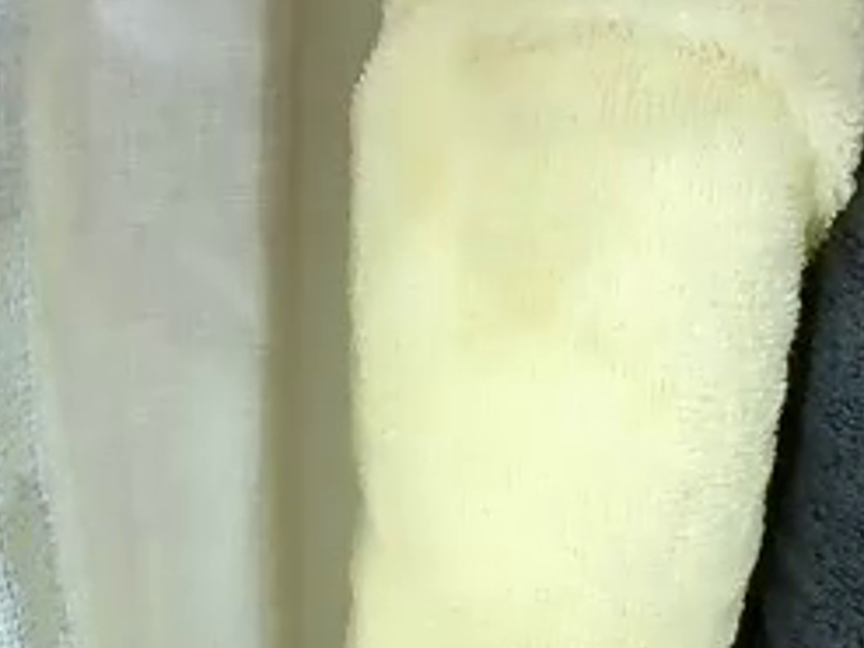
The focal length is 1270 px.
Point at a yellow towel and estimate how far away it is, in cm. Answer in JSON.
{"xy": [613, 96], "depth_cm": 17.6}
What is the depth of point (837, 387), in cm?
19.7
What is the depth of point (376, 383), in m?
0.207
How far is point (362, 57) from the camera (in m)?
0.224
